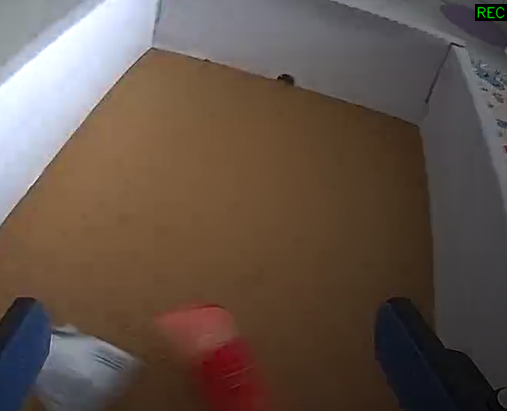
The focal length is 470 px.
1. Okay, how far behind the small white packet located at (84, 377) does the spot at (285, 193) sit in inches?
Around 5.9 inches
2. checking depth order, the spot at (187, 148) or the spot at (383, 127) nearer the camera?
The spot at (187, 148)
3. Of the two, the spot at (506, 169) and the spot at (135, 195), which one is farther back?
The spot at (135, 195)
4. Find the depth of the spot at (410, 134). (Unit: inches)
Around 16.9 inches
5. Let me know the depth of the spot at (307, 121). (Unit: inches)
Around 16.1 inches
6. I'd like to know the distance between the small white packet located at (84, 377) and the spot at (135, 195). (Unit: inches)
Around 5.7 inches
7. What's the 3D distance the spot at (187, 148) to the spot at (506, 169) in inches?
Around 8.9 inches
